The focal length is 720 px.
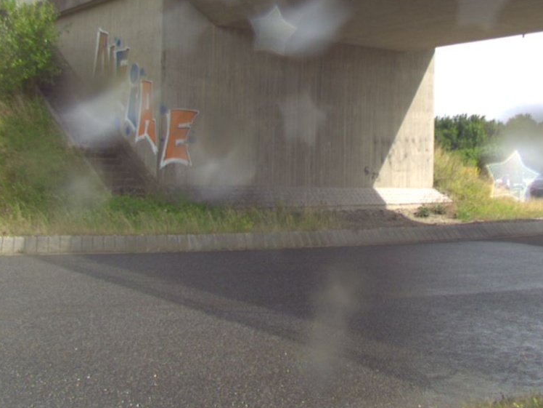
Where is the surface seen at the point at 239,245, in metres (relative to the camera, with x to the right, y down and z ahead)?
(-0.56, 0.70, 12.70)

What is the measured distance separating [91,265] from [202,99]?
363 inches

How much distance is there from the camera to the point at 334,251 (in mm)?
12668

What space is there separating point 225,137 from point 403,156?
297 inches

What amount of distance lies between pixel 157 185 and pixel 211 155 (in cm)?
187

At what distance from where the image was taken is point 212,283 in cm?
913

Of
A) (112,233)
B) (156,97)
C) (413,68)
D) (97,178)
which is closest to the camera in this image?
(112,233)

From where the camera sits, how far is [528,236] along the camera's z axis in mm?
16011

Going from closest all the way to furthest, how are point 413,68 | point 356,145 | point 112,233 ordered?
1. point 112,233
2. point 356,145
3. point 413,68

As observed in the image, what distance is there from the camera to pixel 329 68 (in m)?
22.1

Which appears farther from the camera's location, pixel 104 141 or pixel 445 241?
pixel 104 141

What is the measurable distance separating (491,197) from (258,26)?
11974 millimetres

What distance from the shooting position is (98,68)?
20.7 meters

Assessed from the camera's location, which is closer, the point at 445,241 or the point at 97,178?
the point at 445,241

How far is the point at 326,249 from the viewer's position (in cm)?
1275

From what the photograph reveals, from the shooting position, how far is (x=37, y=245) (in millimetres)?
11660

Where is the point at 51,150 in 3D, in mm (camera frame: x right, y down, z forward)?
(-5405, -1296, 17821)

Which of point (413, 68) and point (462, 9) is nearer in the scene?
point (462, 9)

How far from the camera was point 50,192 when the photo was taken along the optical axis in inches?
644

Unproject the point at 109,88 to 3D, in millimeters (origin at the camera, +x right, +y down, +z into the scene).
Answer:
(-4518, -3155, 20191)

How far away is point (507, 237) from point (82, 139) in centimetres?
1086

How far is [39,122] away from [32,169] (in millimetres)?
2199

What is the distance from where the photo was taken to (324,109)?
2206 centimetres
